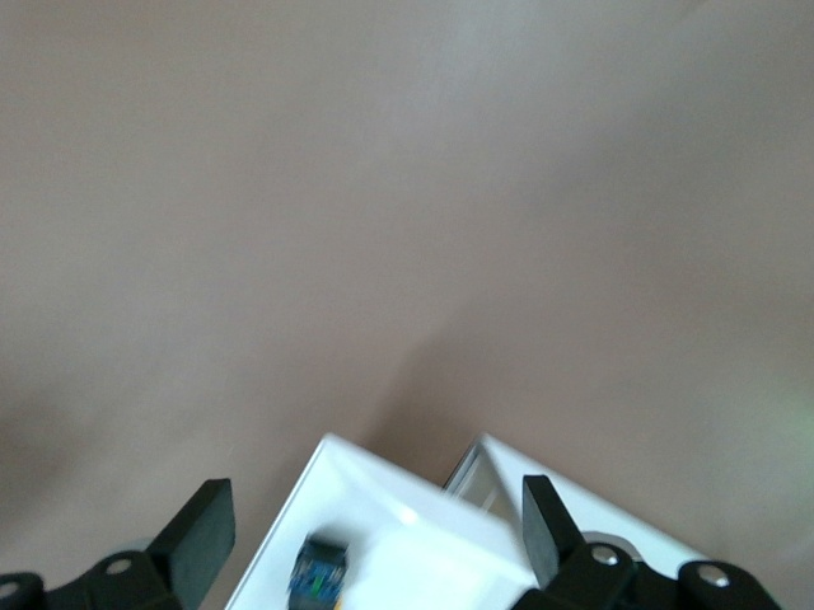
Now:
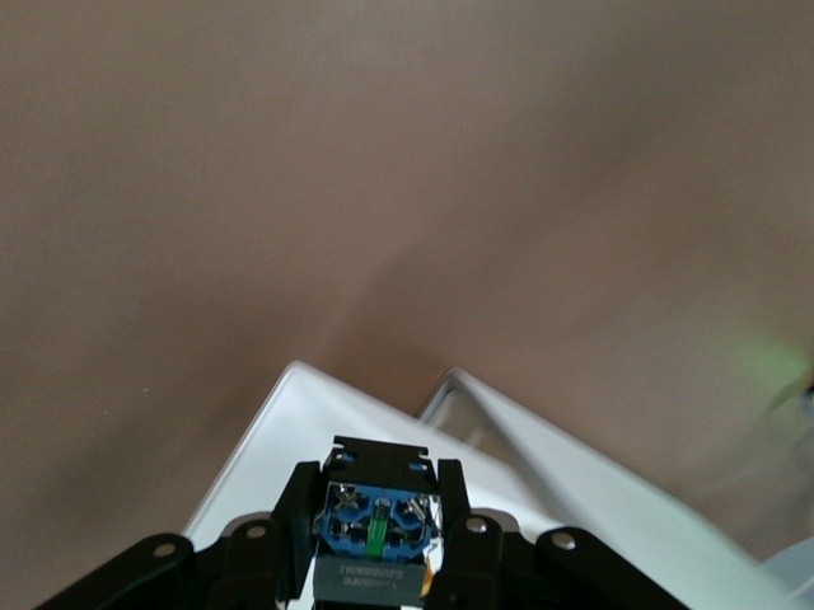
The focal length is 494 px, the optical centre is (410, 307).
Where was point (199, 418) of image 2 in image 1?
[268, 477]
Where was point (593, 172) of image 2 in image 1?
[596, 258]
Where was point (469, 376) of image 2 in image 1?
[494, 442]
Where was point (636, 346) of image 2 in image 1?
[659, 412]
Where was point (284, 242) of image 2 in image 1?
[331, 332]
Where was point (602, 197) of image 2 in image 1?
[607, 280]
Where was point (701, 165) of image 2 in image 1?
[704, 244]
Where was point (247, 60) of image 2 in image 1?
[300, 198]
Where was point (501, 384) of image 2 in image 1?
[527, 449]
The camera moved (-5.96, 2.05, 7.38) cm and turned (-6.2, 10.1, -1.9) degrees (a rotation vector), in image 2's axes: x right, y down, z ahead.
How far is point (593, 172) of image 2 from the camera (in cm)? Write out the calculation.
Match in image 1: (596, 258)
Lens distortion: small
With the camera's turn undone = (596, 258) rotated by (6.2, -10.1, 1.9) degrees = (506, 211)
Shift in x = 506 - 593 = -87 px
Pixels from centre = 506 - 410 = 96 px
Depth = (focal length · move right - pixels from centre · move ahead) / shift = (494 · (-5.96) - 96 · 7.38) / (-87) = (-2944.24 - 708.48) / (-87) = -3652.72 / (-87) = 42.0 cm
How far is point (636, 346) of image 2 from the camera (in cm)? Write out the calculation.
Match in image 1: (659, 412)
Lens distortion: small
With the camera's turn undone = (659, 412) rotated by (6.2, -10.1, 1.9) degrees = (552, 358)
Shift in x = 552 - 636 = -84 px
Pixels from centre = 552 - 410 = 142 px
Depth = (focal length · move right - pixels from centre · move ahead) / shift = (494 · (-5.96) - 142 · 7.38) / (-84) = (-2944.24 - 1047.96) / (-84) = -3992.2 / (-84) = 47.5 cm
